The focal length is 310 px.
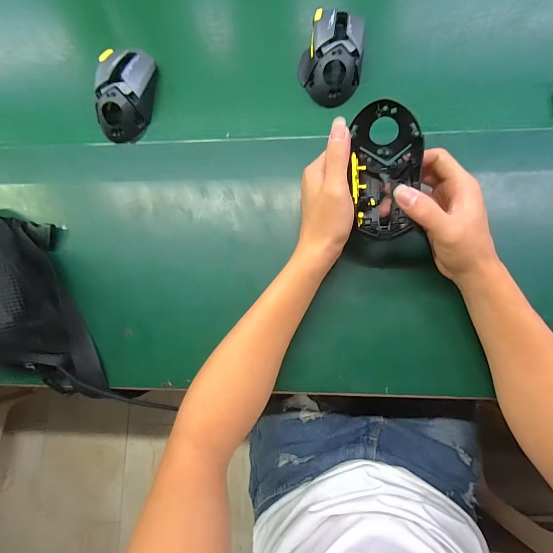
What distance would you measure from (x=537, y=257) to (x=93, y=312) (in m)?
0.51

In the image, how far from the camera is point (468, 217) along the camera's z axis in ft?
0.89

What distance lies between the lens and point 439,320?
33.6 cm

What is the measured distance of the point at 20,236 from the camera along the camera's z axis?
0.36 meters

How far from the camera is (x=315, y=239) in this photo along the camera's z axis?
29.2 cm

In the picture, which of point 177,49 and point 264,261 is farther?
point 177,49

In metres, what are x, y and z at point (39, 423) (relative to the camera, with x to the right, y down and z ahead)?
(-0.785, 0.487, 1.040)

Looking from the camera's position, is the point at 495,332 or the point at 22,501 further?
the point at 22,501

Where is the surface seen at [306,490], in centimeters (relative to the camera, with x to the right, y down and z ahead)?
(3.9, 27.7, 40.7)

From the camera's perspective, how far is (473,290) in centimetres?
30.1

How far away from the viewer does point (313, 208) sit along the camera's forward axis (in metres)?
0.29

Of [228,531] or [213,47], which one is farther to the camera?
[213,47]

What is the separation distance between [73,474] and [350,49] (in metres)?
1.49

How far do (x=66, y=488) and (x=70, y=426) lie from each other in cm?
24.0

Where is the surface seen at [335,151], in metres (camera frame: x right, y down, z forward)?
(0.051, -0.108, 0.271)

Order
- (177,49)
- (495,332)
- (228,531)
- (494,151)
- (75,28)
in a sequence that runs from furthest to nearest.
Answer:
(177,49) → (75,28) → (494,151) → (495,332) → (228,531)

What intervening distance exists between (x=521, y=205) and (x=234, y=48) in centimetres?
108.8

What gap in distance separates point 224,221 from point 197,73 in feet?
3.15

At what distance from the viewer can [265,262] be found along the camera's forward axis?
365mm

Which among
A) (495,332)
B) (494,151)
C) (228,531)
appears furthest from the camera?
(494,151)

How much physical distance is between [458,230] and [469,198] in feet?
0.13

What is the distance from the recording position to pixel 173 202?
0.38m

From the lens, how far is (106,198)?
0.39m
